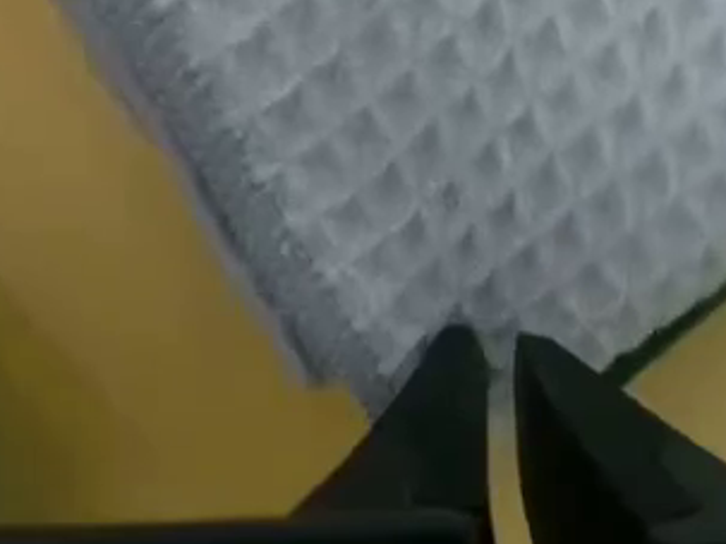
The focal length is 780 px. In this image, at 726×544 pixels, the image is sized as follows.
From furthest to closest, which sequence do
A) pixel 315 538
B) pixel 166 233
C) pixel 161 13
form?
1. pixel 166 233
2. pixel 161 13
3. pixel 315 538

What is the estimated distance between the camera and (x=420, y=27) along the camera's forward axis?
10.1cm

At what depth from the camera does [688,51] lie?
0.352ft

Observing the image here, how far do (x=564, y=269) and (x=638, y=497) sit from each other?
2.18 inches

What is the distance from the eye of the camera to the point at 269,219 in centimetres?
10.5

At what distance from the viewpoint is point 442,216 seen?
108 millimetres

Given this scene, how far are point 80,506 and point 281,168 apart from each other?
0.094 m

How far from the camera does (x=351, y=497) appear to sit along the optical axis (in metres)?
0.062

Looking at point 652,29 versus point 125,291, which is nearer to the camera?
point 652,29

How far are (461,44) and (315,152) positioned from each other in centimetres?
2.4

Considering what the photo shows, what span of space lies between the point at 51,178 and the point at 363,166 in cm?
8.1

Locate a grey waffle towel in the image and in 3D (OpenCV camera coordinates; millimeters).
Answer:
[621, 58], at (37, -30, 106)

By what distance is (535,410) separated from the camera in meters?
0.086

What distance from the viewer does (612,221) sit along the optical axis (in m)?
0.112

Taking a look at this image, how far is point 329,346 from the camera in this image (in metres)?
0.112

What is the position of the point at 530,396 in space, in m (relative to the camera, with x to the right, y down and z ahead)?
(0.019, 0.014, 0.088)

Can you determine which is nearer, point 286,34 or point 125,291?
point 286,34

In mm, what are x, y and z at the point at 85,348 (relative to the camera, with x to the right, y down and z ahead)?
(-55, 15, 161)
